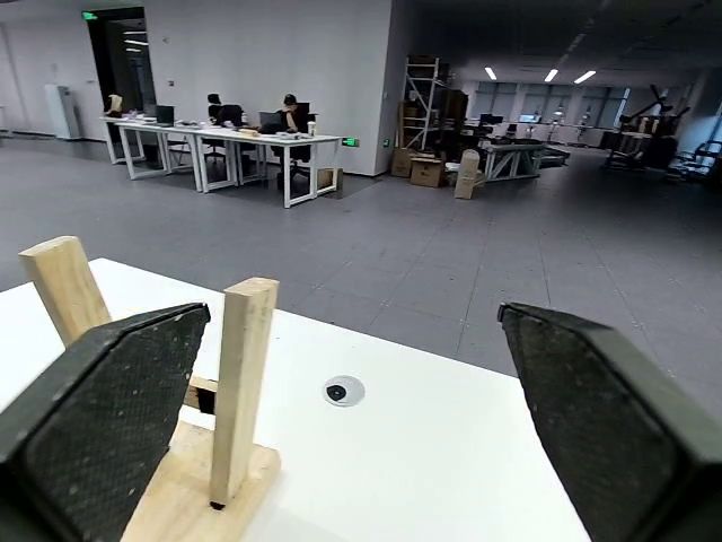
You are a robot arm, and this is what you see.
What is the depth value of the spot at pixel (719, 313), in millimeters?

1964 mm

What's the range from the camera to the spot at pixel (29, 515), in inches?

2.2 in

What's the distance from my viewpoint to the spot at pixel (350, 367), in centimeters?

47.7 cm

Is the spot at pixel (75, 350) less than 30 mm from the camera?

no

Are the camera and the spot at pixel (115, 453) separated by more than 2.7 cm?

yes

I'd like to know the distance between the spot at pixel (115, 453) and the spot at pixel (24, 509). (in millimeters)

15 mm

